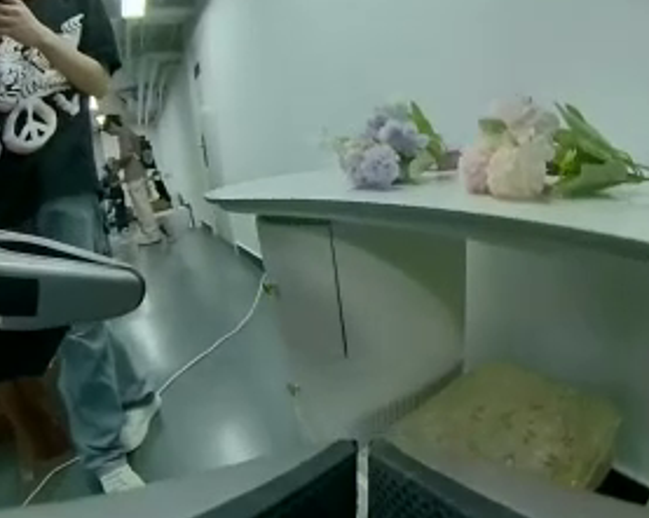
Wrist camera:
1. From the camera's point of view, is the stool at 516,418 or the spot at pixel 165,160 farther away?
spot at pixel 165,160
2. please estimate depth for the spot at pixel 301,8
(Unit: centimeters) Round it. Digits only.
134
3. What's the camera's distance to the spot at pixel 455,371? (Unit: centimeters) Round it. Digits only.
66
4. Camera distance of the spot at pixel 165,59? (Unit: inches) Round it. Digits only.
161
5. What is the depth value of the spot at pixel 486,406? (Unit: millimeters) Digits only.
467
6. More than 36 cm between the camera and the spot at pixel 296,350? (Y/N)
Y
